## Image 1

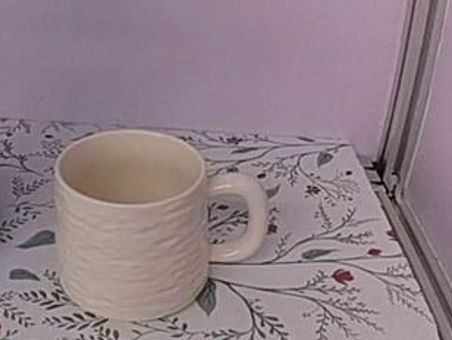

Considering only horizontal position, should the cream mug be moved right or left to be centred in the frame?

right

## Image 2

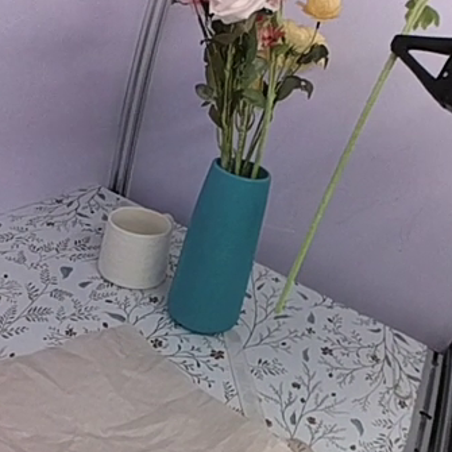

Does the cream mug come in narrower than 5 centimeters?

no

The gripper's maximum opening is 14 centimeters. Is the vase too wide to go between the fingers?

no

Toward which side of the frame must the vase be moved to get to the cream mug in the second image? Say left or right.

left

